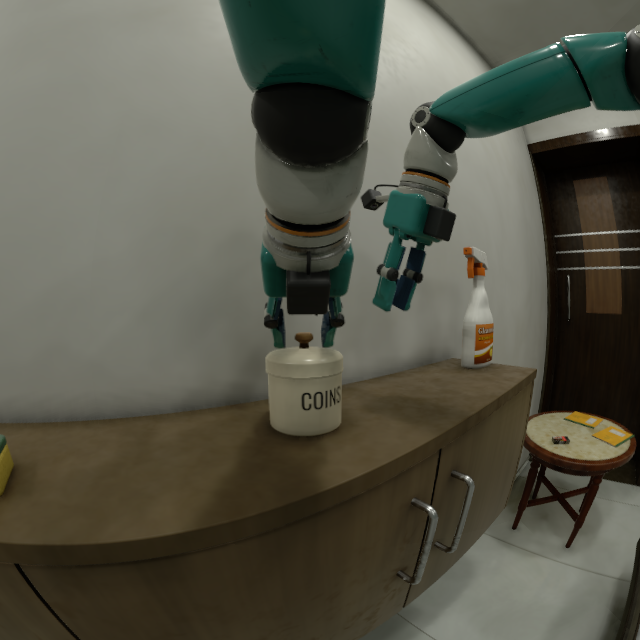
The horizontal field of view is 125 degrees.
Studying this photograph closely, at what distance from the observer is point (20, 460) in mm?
153

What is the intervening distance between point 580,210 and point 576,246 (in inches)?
10.48

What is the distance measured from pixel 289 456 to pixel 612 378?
2241 millimetres

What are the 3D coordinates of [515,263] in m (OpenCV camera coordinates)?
(0.821, -0.237, 1.026)

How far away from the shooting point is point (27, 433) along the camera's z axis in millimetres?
204

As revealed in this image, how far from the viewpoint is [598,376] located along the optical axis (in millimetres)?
1333

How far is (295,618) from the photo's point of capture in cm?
19.4

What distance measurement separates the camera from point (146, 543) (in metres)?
0.12

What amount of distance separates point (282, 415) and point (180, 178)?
338mm

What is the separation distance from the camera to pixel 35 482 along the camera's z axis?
135 millimetres

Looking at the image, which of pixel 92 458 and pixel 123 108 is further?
pixel 123 108

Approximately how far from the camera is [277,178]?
163 mm

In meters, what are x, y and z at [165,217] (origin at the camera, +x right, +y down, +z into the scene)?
(-0.206, -0.136, 0.336)

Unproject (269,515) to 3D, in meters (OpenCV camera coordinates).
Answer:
(-0.036, 0.139, 0.175)

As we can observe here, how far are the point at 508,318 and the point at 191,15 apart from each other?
4.313ft

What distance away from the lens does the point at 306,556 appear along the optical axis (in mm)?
199

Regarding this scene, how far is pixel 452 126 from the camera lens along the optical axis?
0.859ft

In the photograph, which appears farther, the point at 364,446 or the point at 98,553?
the point at 364,446

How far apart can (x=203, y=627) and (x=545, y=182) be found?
2.63 metres

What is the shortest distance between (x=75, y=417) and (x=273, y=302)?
309 mm

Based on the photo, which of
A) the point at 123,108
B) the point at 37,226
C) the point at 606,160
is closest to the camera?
the point at 37,226

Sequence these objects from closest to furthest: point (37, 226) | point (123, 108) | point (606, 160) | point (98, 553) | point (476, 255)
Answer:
1. point (98, 553)
2. point (37, 226)
3. point (123, 108)
4. point (476, 255)
5. point (606, 160)

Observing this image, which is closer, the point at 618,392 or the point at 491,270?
the point at 491,270
